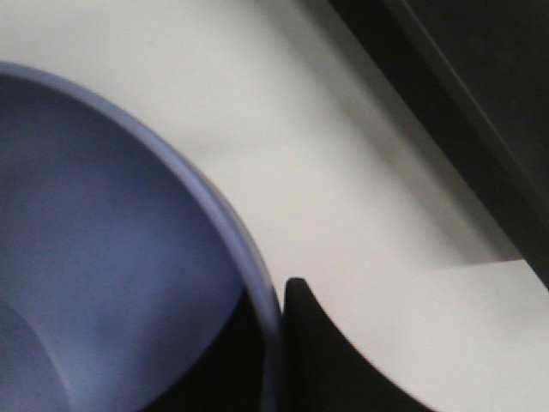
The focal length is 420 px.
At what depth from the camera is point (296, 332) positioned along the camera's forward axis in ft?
0.290

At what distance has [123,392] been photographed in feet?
0.471

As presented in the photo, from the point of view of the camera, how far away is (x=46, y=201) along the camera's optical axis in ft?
0.476

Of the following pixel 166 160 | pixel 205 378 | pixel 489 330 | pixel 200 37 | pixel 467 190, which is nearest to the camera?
pixel 205 378

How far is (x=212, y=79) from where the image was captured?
11.44 inches

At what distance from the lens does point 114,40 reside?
0.290m

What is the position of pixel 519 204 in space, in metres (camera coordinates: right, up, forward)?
(0.128, -0.004, 0.224)

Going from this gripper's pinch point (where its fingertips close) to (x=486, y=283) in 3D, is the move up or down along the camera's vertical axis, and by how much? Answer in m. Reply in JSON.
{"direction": "down", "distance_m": 0.037}

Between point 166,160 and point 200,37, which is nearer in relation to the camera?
point 166,160

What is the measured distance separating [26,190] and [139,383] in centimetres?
7.6

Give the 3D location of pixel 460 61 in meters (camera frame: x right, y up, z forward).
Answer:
(0.088, 0.065, 0.204)

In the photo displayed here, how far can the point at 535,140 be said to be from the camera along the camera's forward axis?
0.220 m

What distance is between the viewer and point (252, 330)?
87 mm

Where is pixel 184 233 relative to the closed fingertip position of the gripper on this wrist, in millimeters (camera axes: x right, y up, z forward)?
(-32, 20, 24)

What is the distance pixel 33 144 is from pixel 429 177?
0.246 metres

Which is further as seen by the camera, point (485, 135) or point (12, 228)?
point (485, 135)

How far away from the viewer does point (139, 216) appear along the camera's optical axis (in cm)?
14.3

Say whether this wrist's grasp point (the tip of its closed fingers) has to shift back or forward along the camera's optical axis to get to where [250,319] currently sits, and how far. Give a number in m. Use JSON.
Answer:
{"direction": "back", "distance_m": 0.027}

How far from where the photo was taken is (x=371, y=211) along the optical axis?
12.68 inches

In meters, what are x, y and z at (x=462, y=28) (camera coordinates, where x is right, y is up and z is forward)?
(0.087, 0.079, 0.199)

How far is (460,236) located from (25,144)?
0.289 m

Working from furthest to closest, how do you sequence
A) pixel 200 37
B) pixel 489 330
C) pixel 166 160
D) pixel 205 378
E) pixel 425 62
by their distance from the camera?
pixel 489 330
pixel 200 37
pixel 425 62
pixel 166 160
pixel 205 378

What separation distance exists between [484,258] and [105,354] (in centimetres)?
28.3

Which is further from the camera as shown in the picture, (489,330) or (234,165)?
(489,330)

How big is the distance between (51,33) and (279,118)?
169mm

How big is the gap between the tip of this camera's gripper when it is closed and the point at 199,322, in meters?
0.037

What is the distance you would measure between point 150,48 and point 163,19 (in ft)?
0.074
